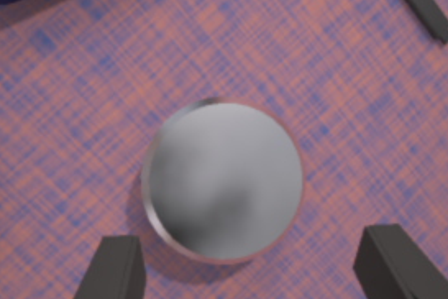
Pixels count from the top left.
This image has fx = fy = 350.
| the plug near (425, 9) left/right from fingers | 12.5 cm to the right. |
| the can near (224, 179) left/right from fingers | 0.3 cm to the left. |
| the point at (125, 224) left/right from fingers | 5.8 cm to the left. |
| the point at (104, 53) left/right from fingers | 6.6 cm to the left. |
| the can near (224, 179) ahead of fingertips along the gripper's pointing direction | 7.7 cm. |
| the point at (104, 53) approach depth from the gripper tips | 13.5 cm. |
